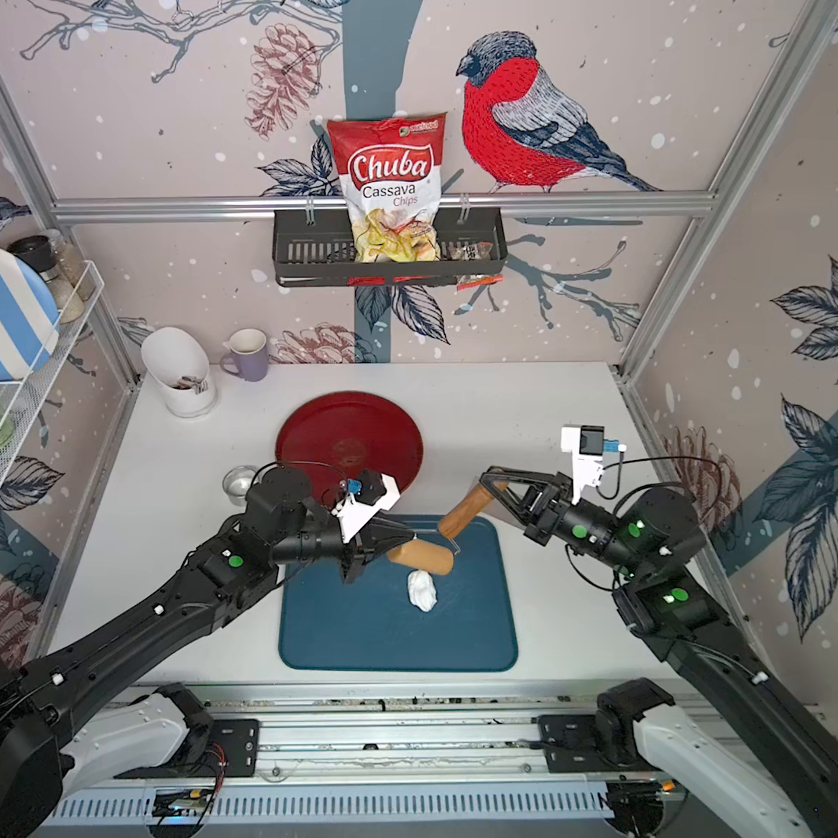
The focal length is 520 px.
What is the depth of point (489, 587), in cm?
88.9
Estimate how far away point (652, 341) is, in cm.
118.6
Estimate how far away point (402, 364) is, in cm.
126.3
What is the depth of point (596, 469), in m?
0.617
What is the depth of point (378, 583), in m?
0.902
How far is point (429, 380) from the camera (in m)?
1.233
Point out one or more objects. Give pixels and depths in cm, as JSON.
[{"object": "teal plastic tray", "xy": [439, 596], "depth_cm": 87.7}, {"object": "round red tray", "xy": [331, 438], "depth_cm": 111.2}]
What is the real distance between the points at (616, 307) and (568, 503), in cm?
77.6
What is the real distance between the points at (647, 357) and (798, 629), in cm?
61.5
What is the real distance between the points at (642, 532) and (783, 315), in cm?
54.2
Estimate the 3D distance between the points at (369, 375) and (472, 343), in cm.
25.6
